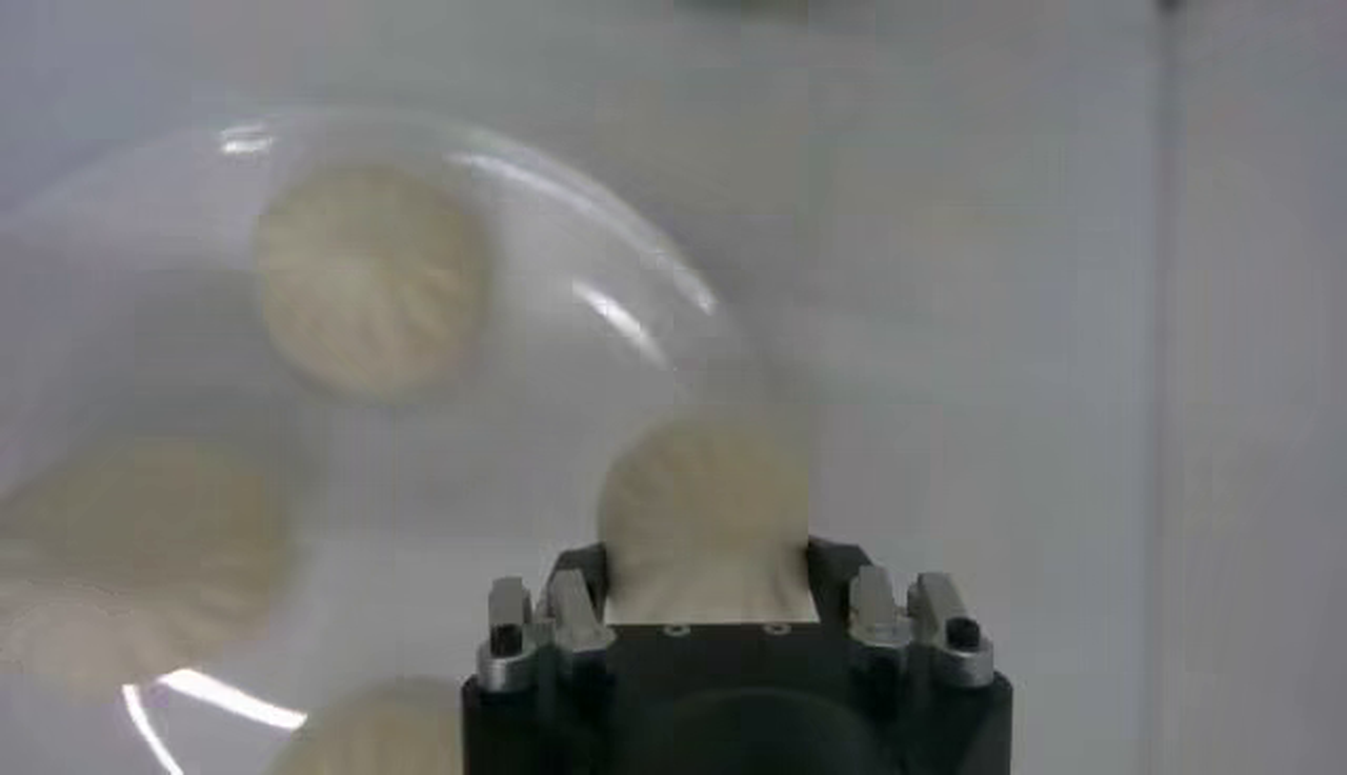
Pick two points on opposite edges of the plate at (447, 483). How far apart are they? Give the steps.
Real span ≈ 20.5 cm
Edge pixels: (384, 114), (384, 677)
Span in pixels = 677 - 114 = 563 px
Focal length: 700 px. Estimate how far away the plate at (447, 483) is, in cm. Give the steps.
Depth = focal length × real span / span in pixels = 700 × 20.5 / 563 = 25.5 cm
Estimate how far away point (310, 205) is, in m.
0.243
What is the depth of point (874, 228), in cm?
32.8
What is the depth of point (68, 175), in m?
0.241
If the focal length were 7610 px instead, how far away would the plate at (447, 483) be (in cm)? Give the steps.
Depth = focal length × real span / span in pixels = 7610 × 20.5 / 563 = 277.1 cm
